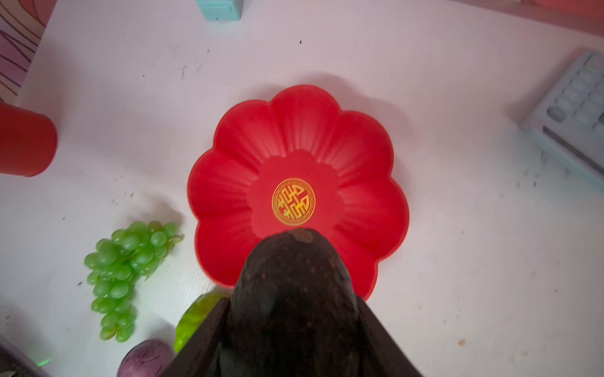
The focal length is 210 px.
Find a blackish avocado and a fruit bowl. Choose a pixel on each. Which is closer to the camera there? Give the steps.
Blackish avocado: pixel (294, 294), depth ≈ 6.7 cm
Fruit bowl: pixel (294, 130), depth ≈ 28.6 cm
Depths: 6.7 < 28.6
Closer to the camera: blackish avocado
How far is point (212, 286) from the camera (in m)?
0.300
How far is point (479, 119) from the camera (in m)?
0.269
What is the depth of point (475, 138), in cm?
26.8
